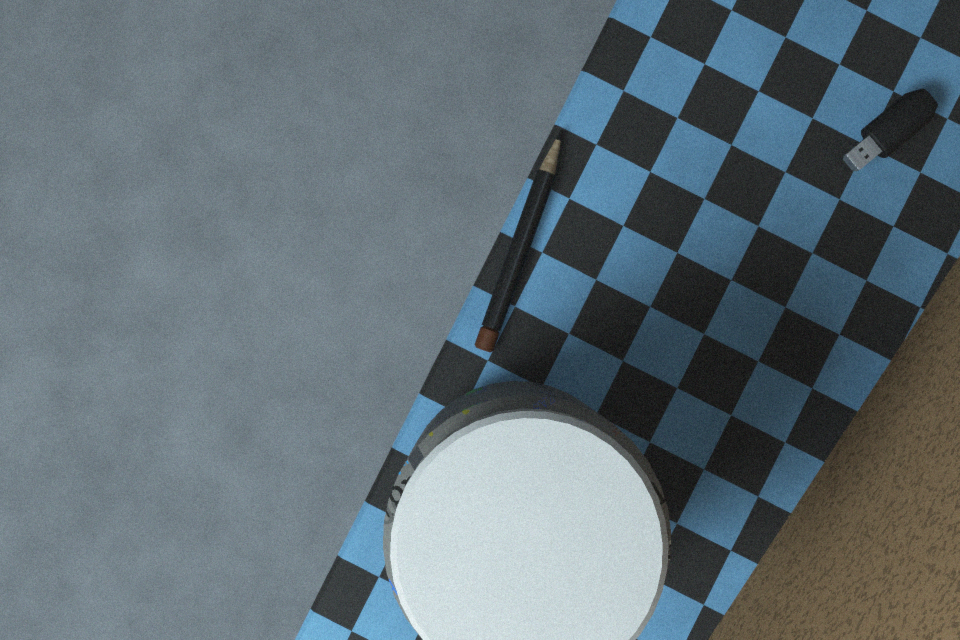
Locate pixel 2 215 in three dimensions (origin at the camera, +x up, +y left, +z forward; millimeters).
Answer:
(101, 464, 1219)

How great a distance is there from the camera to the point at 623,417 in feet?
1.638

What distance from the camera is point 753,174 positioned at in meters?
0.500

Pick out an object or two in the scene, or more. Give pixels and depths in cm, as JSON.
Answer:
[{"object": "pen", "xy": [518, 250], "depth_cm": 49.2}]

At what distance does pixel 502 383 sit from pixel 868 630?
0.169 m

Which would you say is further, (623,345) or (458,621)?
(623,345)

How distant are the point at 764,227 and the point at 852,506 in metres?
0.119

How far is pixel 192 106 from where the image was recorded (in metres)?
1.220

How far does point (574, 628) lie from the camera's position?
0.366 m

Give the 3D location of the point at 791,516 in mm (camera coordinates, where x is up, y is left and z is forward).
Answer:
(-78, -123, 496)

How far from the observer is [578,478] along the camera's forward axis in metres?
0.366

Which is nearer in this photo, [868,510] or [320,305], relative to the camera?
[868,510]

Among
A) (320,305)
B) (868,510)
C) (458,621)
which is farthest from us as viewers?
(320,305)

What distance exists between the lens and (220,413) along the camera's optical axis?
3.996ft

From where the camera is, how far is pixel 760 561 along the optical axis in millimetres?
498

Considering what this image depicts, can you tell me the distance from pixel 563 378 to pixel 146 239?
0.810 meters

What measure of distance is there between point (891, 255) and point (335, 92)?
2.645 ft

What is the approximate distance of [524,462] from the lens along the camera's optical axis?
1.202ft
